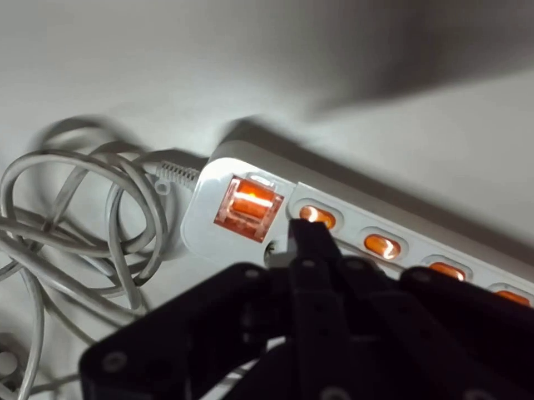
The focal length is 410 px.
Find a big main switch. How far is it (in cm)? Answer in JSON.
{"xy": [248, 209], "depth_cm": 24.1}
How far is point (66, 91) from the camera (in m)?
0.271
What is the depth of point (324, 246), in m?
0.144
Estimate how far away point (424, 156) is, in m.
0.252
